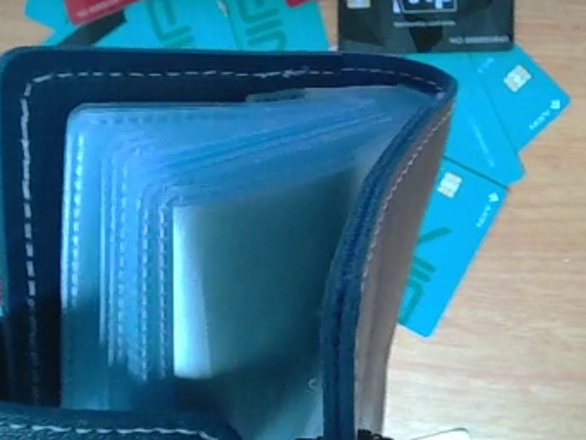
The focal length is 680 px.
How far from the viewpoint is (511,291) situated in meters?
0.33

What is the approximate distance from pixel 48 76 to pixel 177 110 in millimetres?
17

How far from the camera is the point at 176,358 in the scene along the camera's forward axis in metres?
0.09

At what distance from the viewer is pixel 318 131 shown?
0.10 meters

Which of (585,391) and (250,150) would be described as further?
(585,391)

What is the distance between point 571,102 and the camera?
1.019 feet

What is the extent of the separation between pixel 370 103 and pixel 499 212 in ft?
0.78

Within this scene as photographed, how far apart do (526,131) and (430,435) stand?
16.1 centimetres

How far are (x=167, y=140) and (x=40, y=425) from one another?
4.1 centimetres

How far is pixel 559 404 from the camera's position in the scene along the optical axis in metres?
0.32

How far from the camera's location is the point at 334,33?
33.8cm

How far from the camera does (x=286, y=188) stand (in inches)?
3.50

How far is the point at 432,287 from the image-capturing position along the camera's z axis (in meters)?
0.34

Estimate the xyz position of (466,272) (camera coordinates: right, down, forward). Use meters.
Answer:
(0.086, 0.026, 0.331)

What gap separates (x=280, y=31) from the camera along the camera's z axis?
1.134 feet

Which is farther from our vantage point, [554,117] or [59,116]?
[554,117]

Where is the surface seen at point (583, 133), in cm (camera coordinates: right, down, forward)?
(13.7, -4.1, 31.0)

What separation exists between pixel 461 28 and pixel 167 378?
27.4 centimetres

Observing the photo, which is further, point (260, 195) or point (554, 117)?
point (554, 117)

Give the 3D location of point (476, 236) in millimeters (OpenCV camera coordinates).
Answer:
(91, 8, 327)

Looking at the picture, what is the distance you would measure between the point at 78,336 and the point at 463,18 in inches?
10.75
